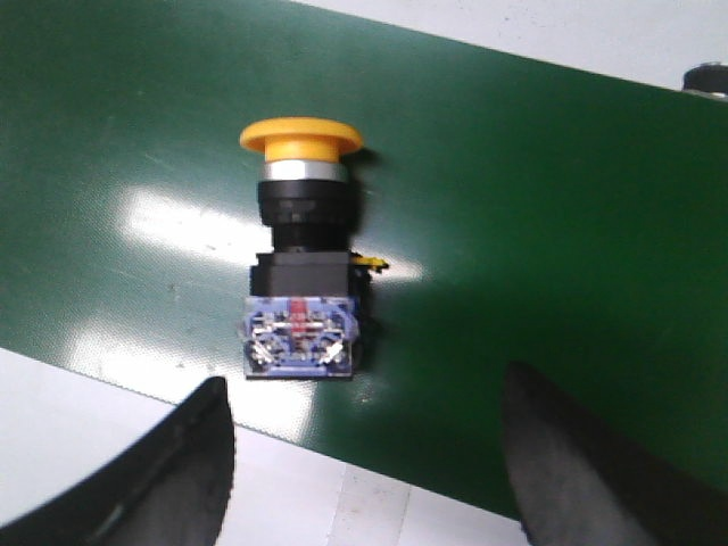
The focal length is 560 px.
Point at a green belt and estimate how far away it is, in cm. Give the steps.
Position in the image: (545, 228)
Opposite edges: (316, 451), (413, 32)
Size in the image = √((413 - 316)² + (451 - 32)²) = 430 px
Real size ≈ 14.8 cm
Distance from the camera = focal length × real size / size in the image = 560 × 14.8 / 430 = 19.3 cm
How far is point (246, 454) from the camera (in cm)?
26.4
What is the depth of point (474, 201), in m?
0.19
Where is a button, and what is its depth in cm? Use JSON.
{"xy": [300, 274], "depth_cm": 15.8}
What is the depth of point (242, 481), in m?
0.26
